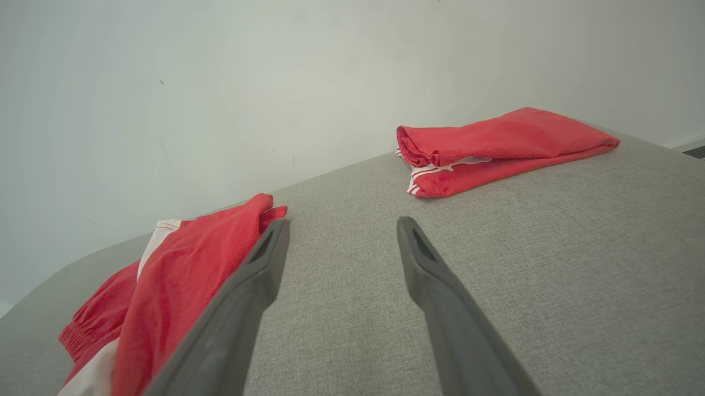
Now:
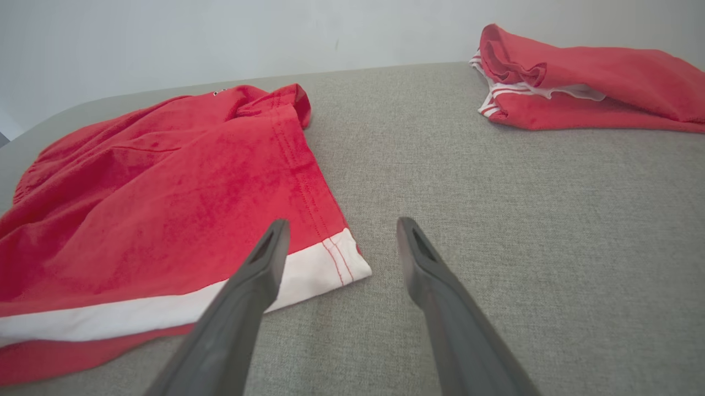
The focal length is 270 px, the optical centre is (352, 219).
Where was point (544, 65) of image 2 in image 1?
[437, 152]
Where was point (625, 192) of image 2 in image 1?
[524, 223]
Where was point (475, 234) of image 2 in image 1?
hidden
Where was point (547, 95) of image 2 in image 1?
[450, 169]
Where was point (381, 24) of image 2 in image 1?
[324, 138]
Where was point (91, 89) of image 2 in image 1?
[80, 246]
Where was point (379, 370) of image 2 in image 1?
out of view
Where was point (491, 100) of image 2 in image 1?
[414, 182]
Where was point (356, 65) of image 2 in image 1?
[313, 172]
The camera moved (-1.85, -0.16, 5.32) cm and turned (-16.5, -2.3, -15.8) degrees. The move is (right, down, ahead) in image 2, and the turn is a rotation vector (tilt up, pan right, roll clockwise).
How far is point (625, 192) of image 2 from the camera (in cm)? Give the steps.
Match in image 1: (524, 223)
Lens distortion: too large to triangulate
Depth ≈ 16.8 cm
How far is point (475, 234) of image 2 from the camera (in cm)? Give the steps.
Match in image 1: hidden, so can't triangulate
Depth ≈ 16.1 cm
